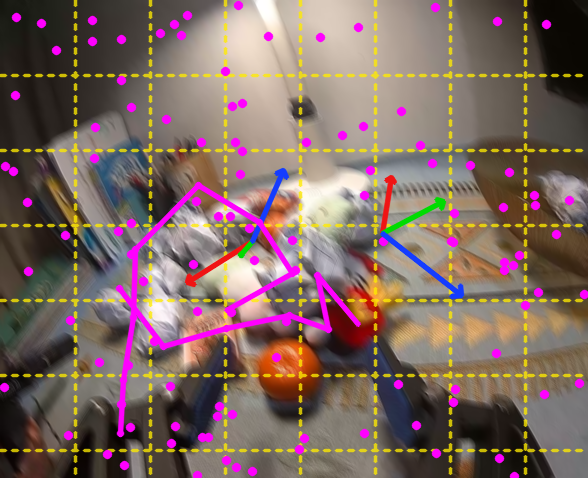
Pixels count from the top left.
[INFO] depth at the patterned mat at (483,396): 99 mm
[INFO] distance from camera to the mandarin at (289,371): 130 mm
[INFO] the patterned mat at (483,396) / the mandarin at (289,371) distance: 121 mm
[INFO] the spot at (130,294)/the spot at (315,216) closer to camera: the spot at (315,216)
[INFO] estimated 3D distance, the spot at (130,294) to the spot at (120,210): 303 mm
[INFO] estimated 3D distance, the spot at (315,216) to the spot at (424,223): 149 mm
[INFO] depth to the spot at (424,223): 259 mm
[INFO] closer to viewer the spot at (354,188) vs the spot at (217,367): the spot at (217,367)
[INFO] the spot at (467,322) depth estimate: 146 mm
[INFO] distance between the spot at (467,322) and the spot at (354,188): 234 mm
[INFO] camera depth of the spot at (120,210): 460 mm
